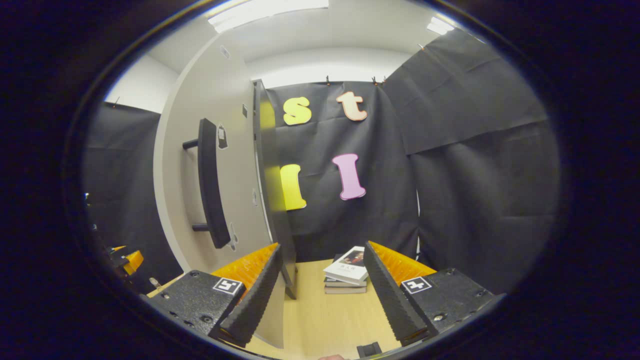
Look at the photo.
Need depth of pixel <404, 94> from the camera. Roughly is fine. 79 centimetres
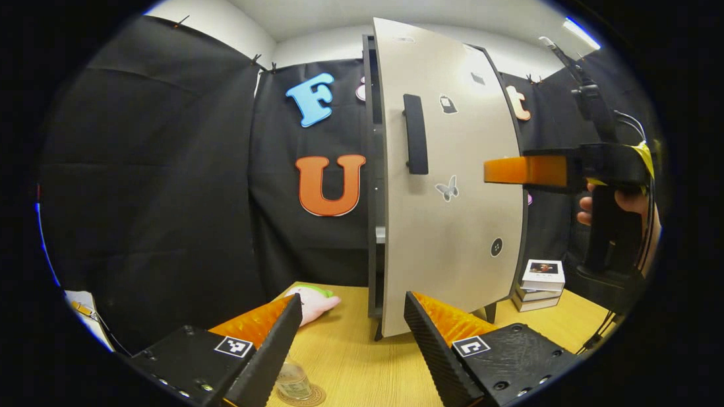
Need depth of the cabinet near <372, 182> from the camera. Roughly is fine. 42 centimetres
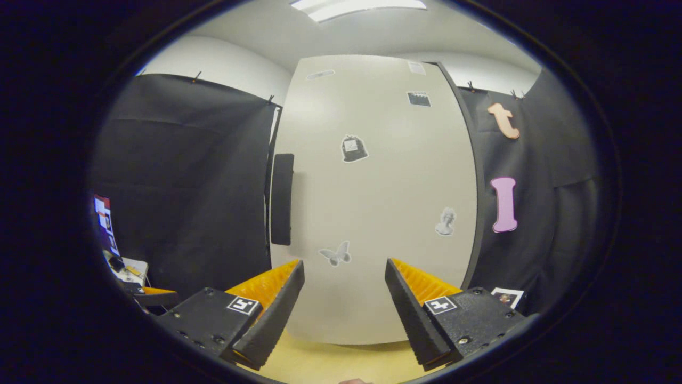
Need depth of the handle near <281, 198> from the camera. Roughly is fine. 34 centimetres
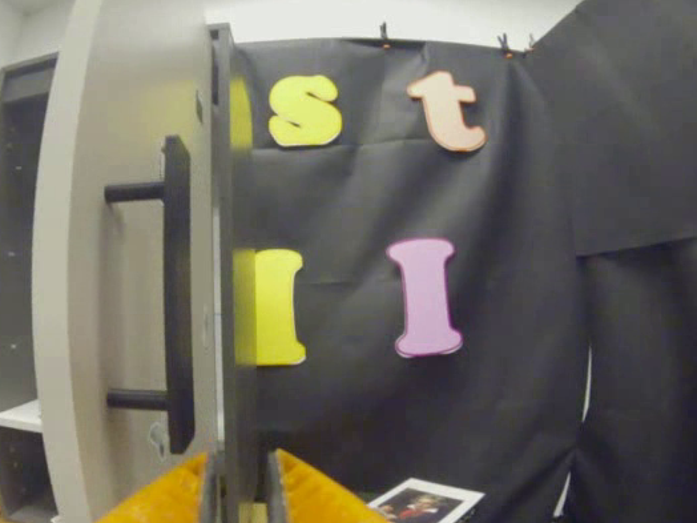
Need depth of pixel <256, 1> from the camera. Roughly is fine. 122 centimetres
